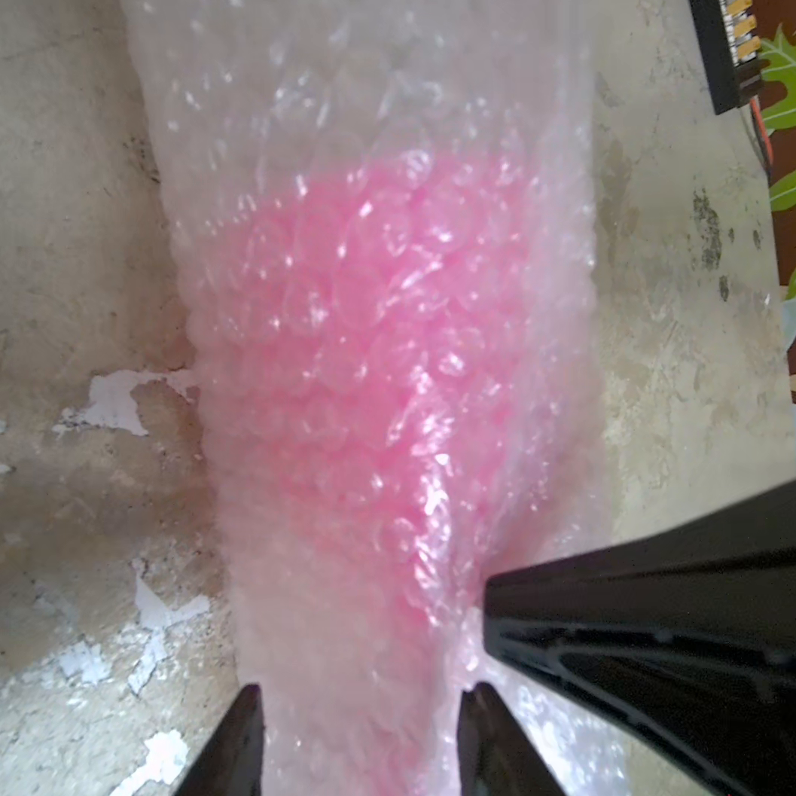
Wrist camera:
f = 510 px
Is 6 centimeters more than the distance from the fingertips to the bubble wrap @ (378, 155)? No
